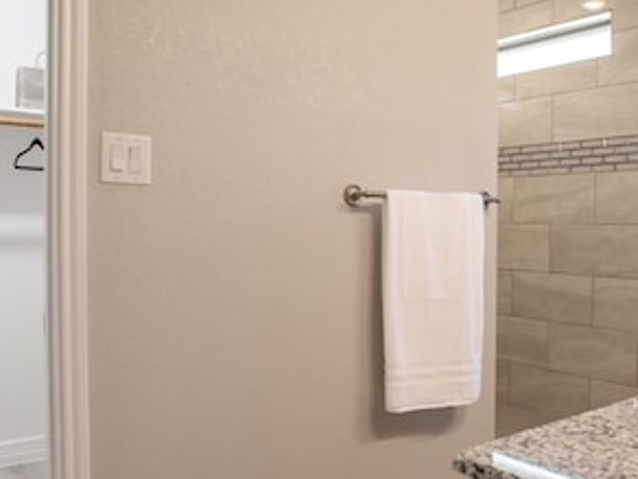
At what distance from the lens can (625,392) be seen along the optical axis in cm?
305

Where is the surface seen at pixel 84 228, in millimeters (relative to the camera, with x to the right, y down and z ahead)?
(-510, -24, 1457)

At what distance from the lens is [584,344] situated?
3220 mm

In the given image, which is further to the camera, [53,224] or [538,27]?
[538,27]

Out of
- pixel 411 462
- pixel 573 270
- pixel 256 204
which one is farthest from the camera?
pixel 573 270

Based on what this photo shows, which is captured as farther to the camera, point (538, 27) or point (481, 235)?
point (538, 27)

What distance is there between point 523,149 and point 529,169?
12 cm

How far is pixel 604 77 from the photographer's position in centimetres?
315

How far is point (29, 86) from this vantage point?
2.86 m

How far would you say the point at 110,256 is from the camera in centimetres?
150

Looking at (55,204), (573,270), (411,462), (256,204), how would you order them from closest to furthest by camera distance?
(55,204)
(256,204)
(411,462)
(573,270)

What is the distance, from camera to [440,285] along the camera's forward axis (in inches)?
76.6

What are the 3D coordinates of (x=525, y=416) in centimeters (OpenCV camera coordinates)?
(116, 99, 349)

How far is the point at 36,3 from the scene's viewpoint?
3.03m

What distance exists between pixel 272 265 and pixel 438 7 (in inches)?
39.4

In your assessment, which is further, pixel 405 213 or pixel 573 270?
pixel 573 270

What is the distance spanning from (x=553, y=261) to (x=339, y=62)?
207cm

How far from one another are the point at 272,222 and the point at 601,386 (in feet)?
7.37

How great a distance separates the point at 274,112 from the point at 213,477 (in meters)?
0.96

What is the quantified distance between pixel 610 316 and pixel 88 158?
2.64 metres

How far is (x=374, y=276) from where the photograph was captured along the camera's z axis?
75.9 inches

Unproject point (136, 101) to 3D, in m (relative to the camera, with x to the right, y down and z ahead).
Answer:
(-0.42, -0.32, 1.53)

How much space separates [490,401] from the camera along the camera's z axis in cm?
222
